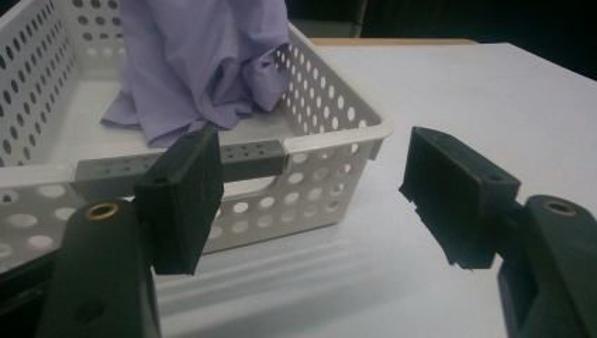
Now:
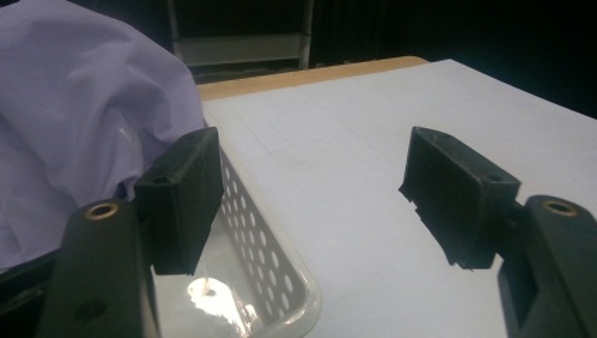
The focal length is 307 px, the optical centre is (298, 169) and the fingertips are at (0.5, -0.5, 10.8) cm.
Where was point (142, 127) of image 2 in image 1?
[239, 29]
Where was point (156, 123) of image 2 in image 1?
[251, 25]
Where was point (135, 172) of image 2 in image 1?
[233, 54]
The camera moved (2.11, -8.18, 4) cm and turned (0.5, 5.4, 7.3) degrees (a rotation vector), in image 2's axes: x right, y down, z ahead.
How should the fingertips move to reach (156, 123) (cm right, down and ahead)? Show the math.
In image 1: (251, 25)
Lens distortion: small
With the camera's turn undone = (251, 25) rotated by (-0.5, -5.4, -7.3) degrees = (203, 34)
Disparity in y = 34 − 123 = -89 px
Pixels from centre = 34 − 169 = -135 px
Depth = (focal length × move down − pixels from centre × move ahead) / disparity = (307 × (-8.18) − (-135) × 4) / (-89) = (-2511.26 − (-540)) / (-89) = -1971.26 / (-89) = 22.1 cm
Right of the camera = (x − centre x) × depth / focal length = (156 − 298) × 22.1 / 307 = -10.2 cm
Down from the camera = (y − centre y) × depth / focal length = (123 − 169) × 22.1 / 307 = -3.3 cm
From the fingertips = (right, down, depth) − fingertips = (-10.2, -3.3, 22.1) − (0.5, -0.5, 10.8) = (-10.7, -2.8, 11.3) cm
Would the fingertips close on that exact spot? no
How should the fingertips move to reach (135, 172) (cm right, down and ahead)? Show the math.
In image 1: (233, 54)
Lens distortion: small
With the camera's turn undone = (233, 54) rotated by (-0.5, -5.4, -7.3) degrees = (188, 65)
Disparity in y = 65 − 172 = -107 px
Pixels from centre = 65 − 169 = -104 px
Depth = (focal length × move down − pixels from centre × move ahead) / disparity = (307 × (-8.18) − (-104) × 4) / (-107) = (-2511.26 − (-416)) / (-107) = -2095.26 / (-107) = 19.6 cm
Right of the camera = (x − centre x) × depth / focal length = (135 − 298) × 19.6 / 307 = -10.4 cm
Down from the camera = (y − centre y) × depth / focal length = (172 − 169) × 19.6 / 307 = 0.2 cm
From the fingertips = (right, down, depth) − fingertips = (-10.4, 0.2, 19.6) − (0.5, -0.5, 10.8) = (-10.9, 0.7, 8.8) cm
Would the fingertips close on that exact spot? no
